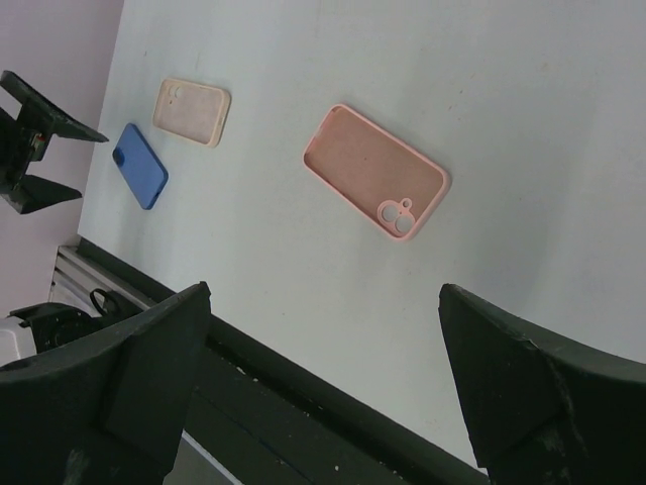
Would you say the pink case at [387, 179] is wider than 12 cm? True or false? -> false
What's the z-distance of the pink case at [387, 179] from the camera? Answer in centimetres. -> The depth is 36.8 cm.
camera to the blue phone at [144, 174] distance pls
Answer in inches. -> It's roughly 23.3 in from the lens.
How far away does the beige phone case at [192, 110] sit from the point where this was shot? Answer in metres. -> Estimated at 0.539 m.
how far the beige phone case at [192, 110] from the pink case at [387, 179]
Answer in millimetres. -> Straight line: 320 mm.
